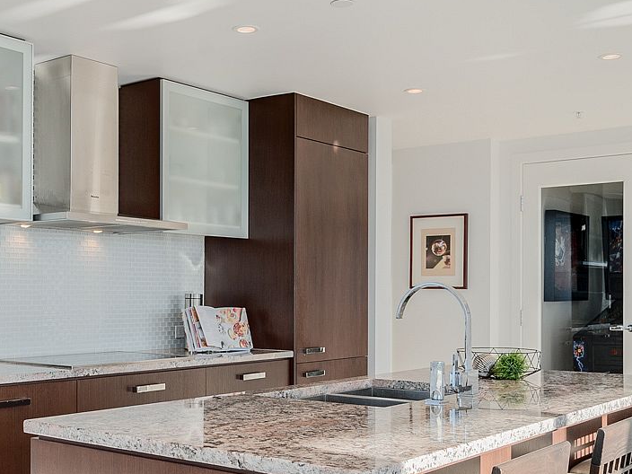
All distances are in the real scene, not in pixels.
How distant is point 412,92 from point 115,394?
7.98 feet

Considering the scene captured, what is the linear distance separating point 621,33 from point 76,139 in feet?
8.13

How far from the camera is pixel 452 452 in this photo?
1.88 m

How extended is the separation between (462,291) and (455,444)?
4.86 m

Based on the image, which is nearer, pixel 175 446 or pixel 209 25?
pixel 175 446

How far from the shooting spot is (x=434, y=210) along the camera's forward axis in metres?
6.89

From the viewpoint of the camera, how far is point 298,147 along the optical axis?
16.2 feet

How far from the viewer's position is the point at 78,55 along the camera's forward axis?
408 cm

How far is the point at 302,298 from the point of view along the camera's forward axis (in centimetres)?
492

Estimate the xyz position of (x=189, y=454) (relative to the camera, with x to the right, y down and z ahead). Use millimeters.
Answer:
(-269, 466, 1810)

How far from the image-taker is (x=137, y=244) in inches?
189

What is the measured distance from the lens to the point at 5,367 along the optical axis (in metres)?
3.61

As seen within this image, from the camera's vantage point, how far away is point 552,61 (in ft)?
14.7

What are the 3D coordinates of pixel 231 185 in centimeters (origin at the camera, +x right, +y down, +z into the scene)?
(-49, -30, 500)

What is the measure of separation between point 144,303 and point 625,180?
3.45 meters

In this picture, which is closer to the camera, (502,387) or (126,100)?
(502,387)

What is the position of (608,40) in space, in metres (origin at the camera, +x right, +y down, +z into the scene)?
(1.30, -0.88, 4.17)

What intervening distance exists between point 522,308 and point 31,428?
5003 mm

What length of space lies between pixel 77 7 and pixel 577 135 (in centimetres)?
410

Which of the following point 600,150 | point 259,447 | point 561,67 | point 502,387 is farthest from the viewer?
point 600,150

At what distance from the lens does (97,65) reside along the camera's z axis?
13.7 ft

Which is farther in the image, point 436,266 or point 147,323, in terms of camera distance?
point 436,266

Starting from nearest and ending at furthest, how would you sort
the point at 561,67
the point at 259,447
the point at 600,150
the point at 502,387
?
the point at 259,447, the point at 502,387, the point at 561,67, the point at 600,150
